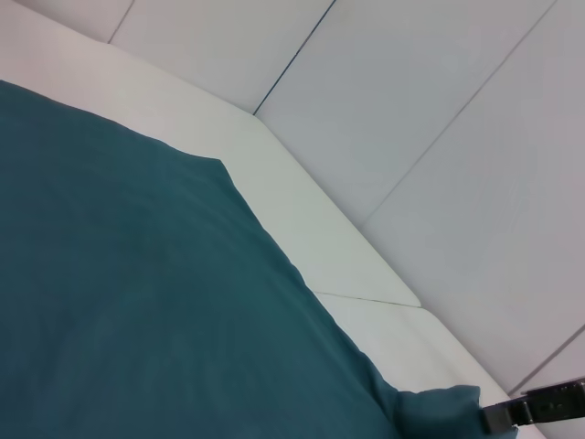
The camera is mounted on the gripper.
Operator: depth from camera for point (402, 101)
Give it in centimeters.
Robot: The depth is 102.7 cm.
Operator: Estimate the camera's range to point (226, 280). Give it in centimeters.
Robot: It's 55.6 cm away.
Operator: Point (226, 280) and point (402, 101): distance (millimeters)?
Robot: roughly 613 mm
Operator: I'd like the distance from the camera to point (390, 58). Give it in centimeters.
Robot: Close to 105.4 cm.
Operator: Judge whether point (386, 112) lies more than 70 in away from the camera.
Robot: No.
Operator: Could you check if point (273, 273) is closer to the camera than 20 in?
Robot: No.
